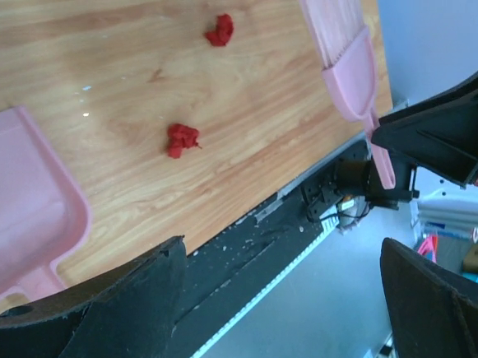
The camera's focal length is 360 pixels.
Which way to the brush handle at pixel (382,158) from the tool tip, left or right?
I'd say right.
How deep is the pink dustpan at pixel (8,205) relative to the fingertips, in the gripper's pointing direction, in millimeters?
Approx. 105 millimeters.
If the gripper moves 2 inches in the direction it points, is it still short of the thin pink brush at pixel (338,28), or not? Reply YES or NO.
YES
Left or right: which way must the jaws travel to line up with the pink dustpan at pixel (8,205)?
The answer is left.
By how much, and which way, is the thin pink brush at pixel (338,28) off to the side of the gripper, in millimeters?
35 millimeters right, more or less.
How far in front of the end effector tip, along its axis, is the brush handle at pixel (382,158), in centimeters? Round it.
14 centimeters in the pointing direction.
